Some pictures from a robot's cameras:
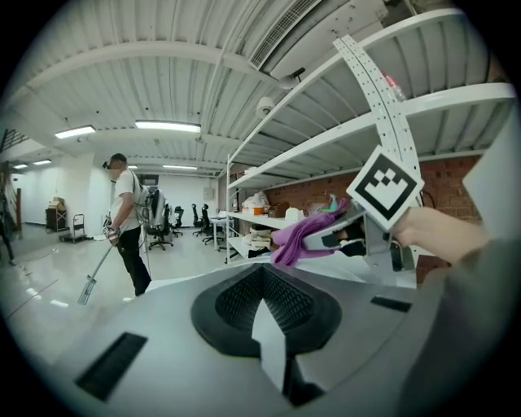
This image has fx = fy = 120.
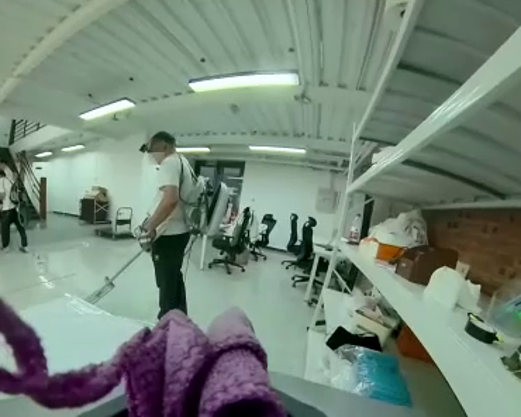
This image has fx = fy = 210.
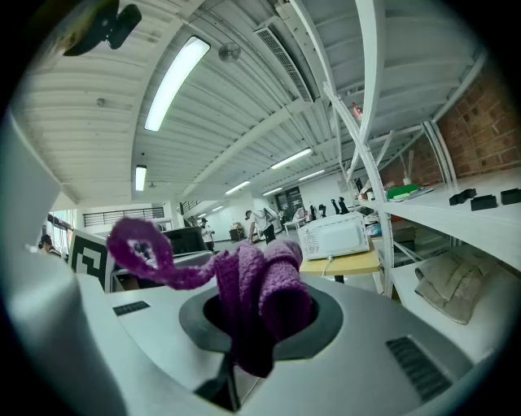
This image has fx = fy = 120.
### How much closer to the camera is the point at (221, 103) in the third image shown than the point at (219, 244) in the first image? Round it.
1.8 meters.

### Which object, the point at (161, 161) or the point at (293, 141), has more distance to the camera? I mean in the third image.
The point at (293, 141).

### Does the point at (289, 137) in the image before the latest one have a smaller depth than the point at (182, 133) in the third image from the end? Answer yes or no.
No.

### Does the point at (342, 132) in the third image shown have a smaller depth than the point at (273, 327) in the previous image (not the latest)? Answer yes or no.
Yes.

